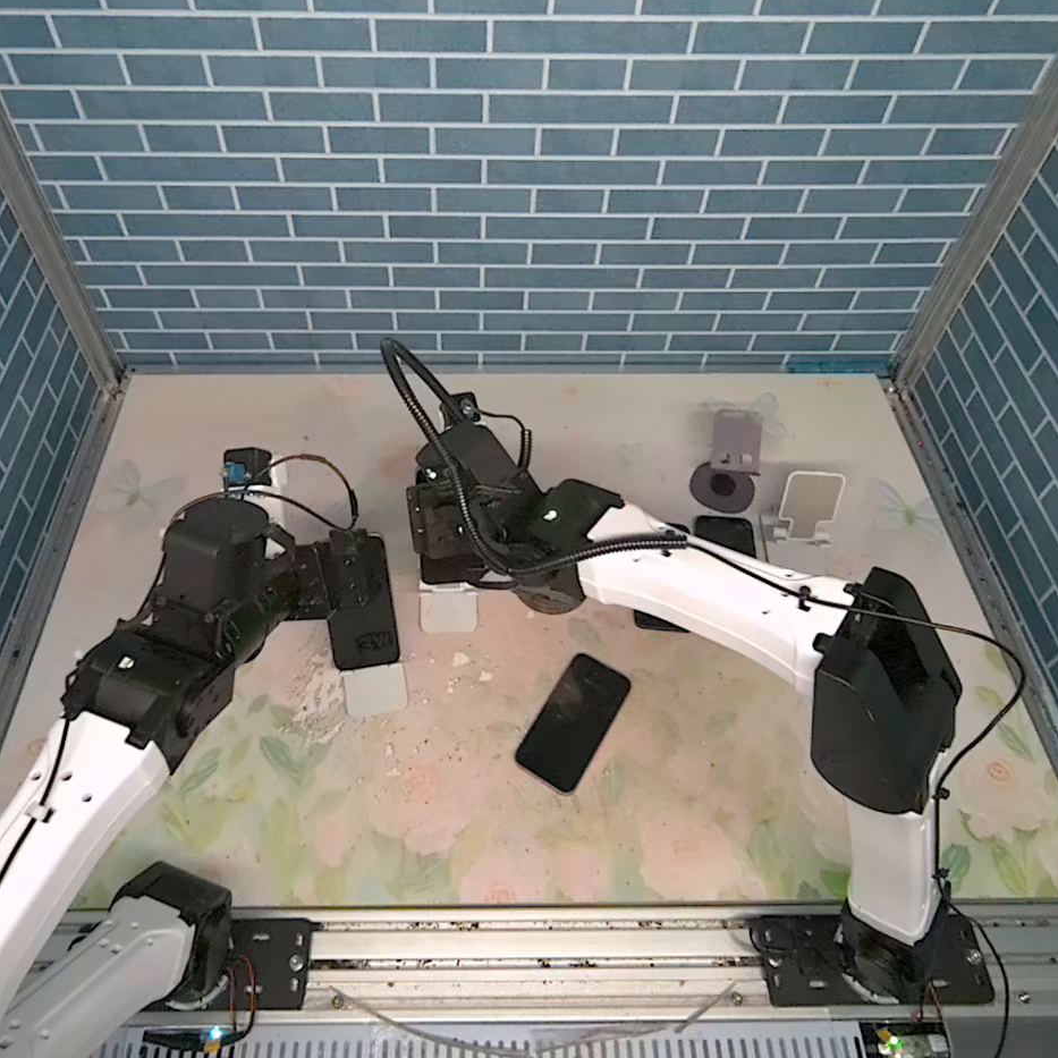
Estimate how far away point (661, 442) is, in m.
1.167
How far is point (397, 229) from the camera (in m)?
1.088
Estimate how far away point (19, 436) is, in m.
1.050
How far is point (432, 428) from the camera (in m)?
0.637
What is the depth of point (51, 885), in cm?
45.2
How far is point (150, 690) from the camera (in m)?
0.517
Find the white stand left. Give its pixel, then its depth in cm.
(379, 691), 91.8 cm
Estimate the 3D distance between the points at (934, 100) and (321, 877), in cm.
107.3
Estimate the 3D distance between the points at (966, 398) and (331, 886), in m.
1.007
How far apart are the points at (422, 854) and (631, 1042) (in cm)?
23.9
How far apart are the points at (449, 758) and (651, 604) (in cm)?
38.7
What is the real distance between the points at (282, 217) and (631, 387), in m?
0.546
